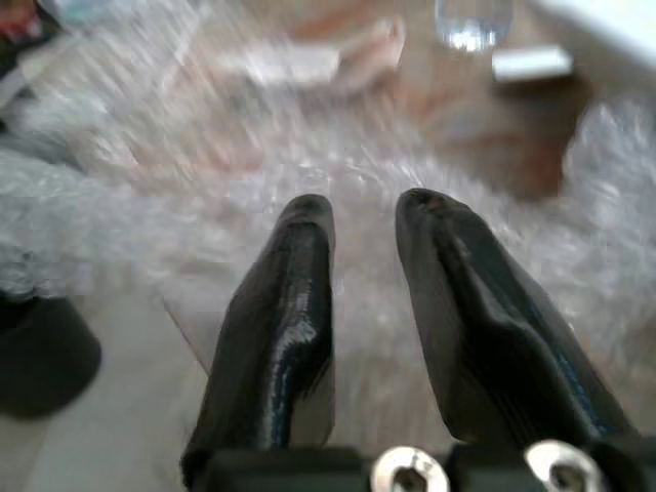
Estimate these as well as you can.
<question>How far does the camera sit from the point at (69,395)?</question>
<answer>857 mm</answer>
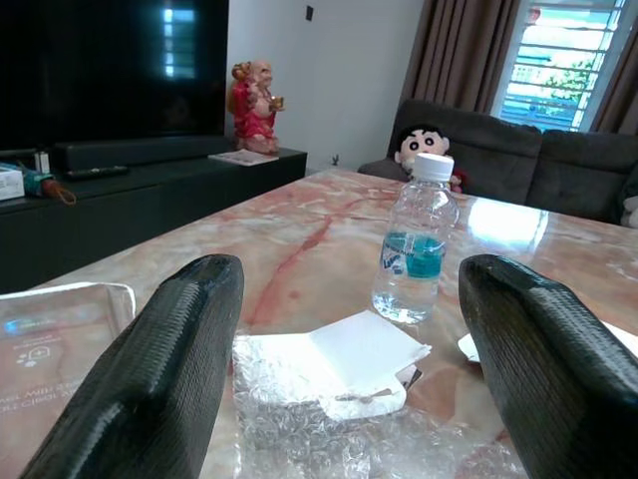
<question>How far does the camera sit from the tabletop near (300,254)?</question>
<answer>440 mm</answer>
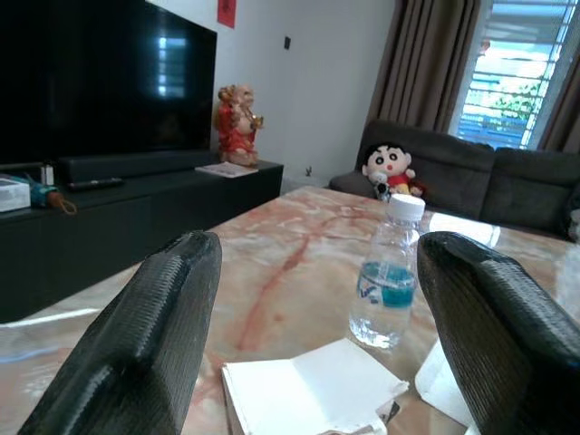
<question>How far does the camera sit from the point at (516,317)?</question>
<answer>61 mm</answer>
